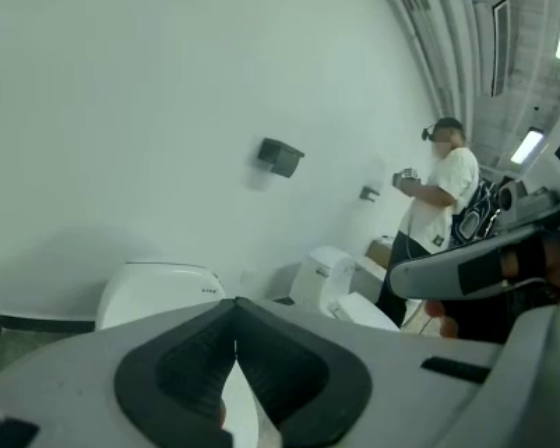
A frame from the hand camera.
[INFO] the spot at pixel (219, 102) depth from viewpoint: 66.4 centimeters
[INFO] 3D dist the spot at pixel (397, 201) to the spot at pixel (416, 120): 93.4 centimeters
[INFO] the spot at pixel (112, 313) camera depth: 43.0 centimeters
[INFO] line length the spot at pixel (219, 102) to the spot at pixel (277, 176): 45.7 centimeters
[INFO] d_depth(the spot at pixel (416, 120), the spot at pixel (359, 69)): 94.0 centimeters
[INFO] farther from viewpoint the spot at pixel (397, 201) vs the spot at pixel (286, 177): the spot at pixel (397, 201)
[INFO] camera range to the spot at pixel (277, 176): 102.0 centimeters
